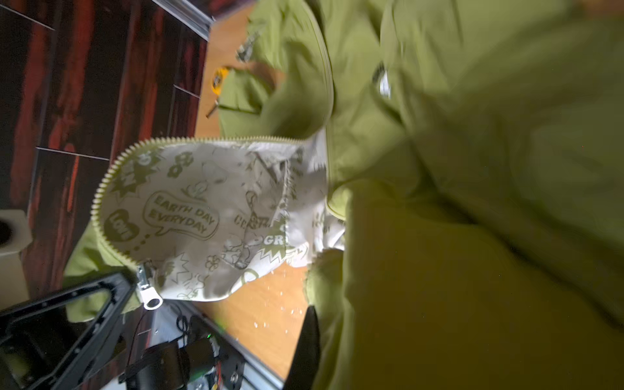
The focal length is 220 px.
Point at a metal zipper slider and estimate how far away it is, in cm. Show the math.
Pixel: (150, 297)
Opposite edges: (140, 263), (155, 309)
Apparent size = √((155 − 140)² + (309 − 263)²) = 48 px
Physical size ≈ 3.3 cm
Distance = focal length × physical size / apparent size = 220 × 3.3 / 48 = 15.1 cm
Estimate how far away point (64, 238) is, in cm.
49.2
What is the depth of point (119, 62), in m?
0.531
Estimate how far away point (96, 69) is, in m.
0.501
